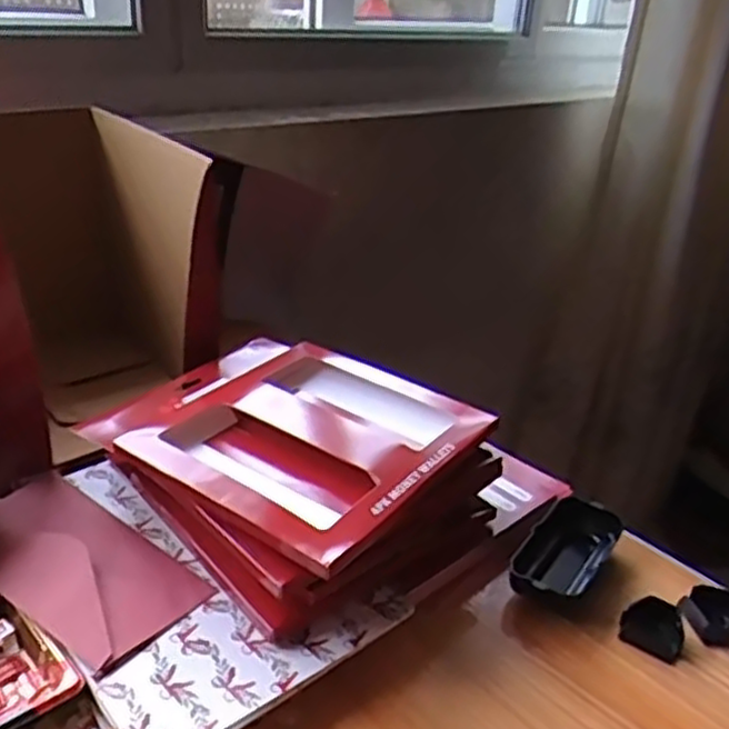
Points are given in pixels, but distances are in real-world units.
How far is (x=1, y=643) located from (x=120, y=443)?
0.137 meters

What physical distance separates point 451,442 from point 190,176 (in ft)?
0.967

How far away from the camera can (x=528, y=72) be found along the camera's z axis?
4.446 ft

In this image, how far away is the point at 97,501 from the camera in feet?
1.871

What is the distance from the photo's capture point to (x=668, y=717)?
0.459 meters

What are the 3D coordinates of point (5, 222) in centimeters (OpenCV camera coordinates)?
(-35.7, -14.1, 77.3)

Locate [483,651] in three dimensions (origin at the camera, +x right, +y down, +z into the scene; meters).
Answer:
(0.077, 0.184, 0.499)

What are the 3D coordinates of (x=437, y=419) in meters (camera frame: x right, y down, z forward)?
(0.053, 0.040, 0.564)

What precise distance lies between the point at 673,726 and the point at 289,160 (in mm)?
707

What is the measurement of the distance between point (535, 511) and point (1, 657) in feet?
1.241

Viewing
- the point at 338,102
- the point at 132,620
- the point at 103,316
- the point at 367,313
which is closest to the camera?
the point at 132,620

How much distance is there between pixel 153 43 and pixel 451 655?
2.248 ft

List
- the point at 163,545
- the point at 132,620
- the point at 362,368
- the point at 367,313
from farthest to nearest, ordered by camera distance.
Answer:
the point at 367,313, the point at 362,368, the point at 163,545, the point at 132,620

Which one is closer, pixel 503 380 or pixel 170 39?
pixel 170 39

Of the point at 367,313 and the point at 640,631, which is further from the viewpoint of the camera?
the point at 367,313

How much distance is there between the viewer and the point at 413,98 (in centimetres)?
107.7

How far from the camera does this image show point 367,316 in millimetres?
1573

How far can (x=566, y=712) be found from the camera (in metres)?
0.457

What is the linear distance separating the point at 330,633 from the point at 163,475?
0.467 feet

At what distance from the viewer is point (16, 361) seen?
0.548m

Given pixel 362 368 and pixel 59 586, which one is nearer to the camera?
pixel 59 586

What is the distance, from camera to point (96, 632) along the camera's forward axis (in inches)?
17.60

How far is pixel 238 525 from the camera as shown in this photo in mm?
458
